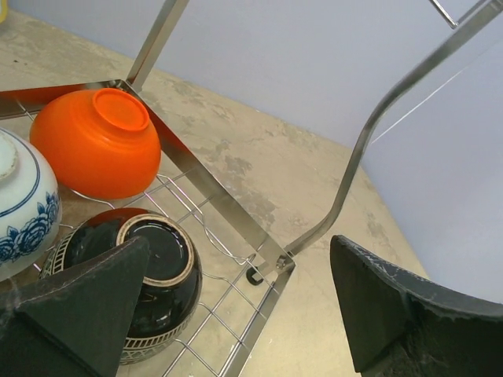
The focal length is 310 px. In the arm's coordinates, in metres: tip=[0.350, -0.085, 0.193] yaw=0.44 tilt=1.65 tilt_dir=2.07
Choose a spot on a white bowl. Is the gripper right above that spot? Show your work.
White bowl: at (30, 203)
Spot straight below the gripper: (166, 308)
Gap right in the image ≈ -0.098 m
Gap up in the image ≈ 0.039 m
Image right, in the arm's axes = (cos(yaw), sin(yaw)) = (cos(0.44), sin(0.44)) = (0.905, 0.426)
Image up, in the arm's axes = (-sin(yaw), cos(yaw)) = (-0.426, 0.905)
Move = gap right × image right + gap up × image up = -0.098 × (0.905, 0.426) + 0.039 × (-0.426, 0.905) = (-0.105, -0.006) m
Target = tip + move = (0.350, -0.085) + (-0.105, -0.006) = (0.245, -0.091) m
Length of the move = √((-0.105)² + (-0.006)²) = 0.105 m
Lined up (within 0.02 m)? 0.105 ≥ 0.02, so no
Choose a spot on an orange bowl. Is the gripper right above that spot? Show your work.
Orange bowl: at (97, 137)
Spot straight below the gripper: (166, 308)
Gap right in the image ≈ -0.088 m
Gap up in the image ≈ 0.116 m
Image right, in the arm's axes = (cos(yaw), sin(yaw)) = (cos(0.44), sin(0.44)) = (0.905, 0.426)
Image up, in the arm's axes = (-sin(yaw), cos(yaw)) = (-0.426, 0.905)
Move = gap right × image right + gap up × image up = -0.088 × (0.905, 0.426) + 0.116 × (-0.426, 0.905) = (-0.129, 0.067) m
Target = tip + move = (0.350, -0.085) + (-0.129, 0.067) = (0.221, -0.018) m
Length of the move = √((-0.129)² + 0.067²) = 0.145 m
Lined up (within 0.02 m)? 0.145 ≥ 0.02, so no
